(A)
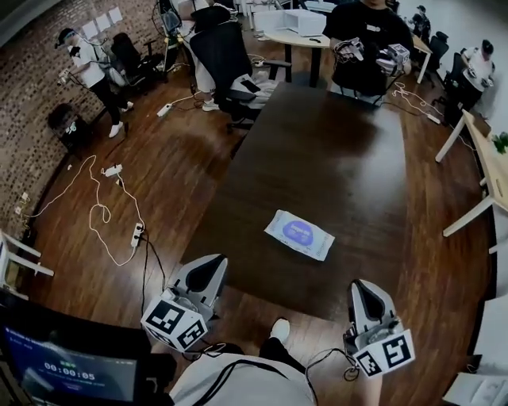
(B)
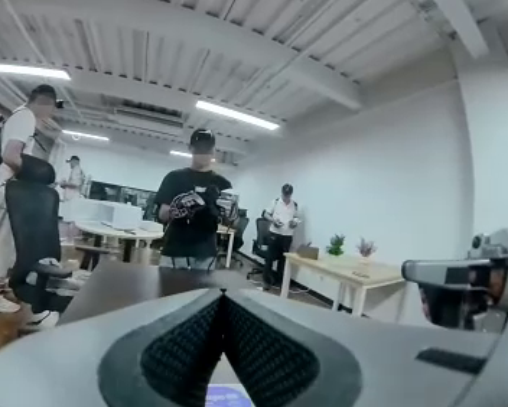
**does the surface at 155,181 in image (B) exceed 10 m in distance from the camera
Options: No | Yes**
No

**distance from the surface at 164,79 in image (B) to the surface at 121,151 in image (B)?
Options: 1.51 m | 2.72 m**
2.72 m

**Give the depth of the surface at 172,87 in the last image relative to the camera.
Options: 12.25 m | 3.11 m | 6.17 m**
3.11 m

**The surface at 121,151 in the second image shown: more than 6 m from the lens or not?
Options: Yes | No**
No

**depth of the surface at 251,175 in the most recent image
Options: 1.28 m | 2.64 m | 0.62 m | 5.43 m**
5.43 m

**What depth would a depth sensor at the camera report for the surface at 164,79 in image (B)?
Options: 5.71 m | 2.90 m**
2.90 m

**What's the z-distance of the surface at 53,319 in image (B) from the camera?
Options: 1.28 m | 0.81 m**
0.81 m

